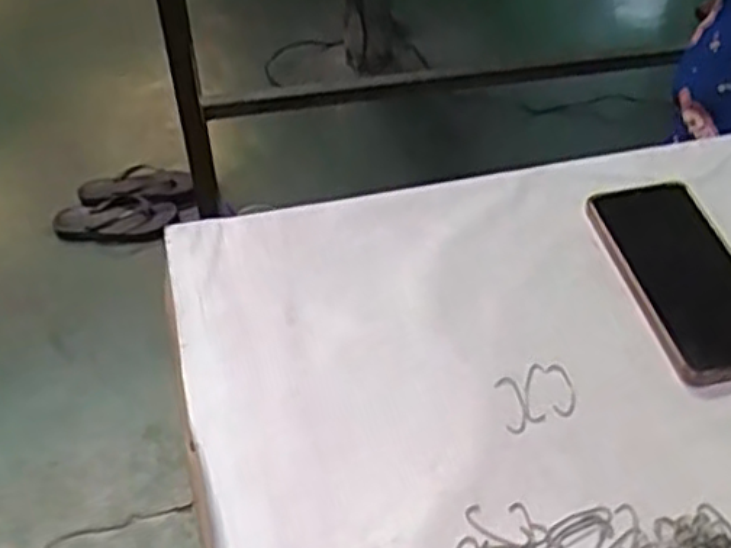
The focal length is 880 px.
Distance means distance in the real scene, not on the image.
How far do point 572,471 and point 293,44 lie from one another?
2149 millimetres

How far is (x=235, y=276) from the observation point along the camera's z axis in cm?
59.3

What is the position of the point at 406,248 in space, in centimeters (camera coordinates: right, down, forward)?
(2.9, -1.7, 60.7)

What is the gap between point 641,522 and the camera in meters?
0.469

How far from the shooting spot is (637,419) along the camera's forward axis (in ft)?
1.694

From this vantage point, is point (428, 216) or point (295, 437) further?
point (428, 216)

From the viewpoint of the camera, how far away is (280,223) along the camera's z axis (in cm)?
62.4

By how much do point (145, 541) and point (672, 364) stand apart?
0.988 meters

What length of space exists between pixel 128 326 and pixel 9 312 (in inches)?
11.40

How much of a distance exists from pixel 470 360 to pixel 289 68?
2.066 metres

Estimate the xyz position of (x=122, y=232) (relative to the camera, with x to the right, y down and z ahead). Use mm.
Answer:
(-490, -83, 1788)

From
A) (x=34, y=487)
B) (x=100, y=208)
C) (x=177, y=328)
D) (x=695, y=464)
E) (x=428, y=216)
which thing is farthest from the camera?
(x=100, y=208)

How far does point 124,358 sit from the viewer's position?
5.005 ft

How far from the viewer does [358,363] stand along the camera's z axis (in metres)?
0.537

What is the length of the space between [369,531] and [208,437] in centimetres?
10.6

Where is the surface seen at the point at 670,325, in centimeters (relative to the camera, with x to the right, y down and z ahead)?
(20.2, 3.4, 57.1)

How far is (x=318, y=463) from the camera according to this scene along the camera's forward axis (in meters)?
0.487

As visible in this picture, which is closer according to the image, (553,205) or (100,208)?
(553,205)

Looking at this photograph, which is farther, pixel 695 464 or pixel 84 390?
pixel 84 390

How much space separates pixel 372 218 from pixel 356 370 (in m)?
0.135

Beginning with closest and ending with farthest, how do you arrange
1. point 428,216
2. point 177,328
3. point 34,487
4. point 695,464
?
point 695,464
point 177,328
point 428,216
point 34,487

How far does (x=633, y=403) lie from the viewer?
524 mm

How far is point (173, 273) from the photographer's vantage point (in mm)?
593
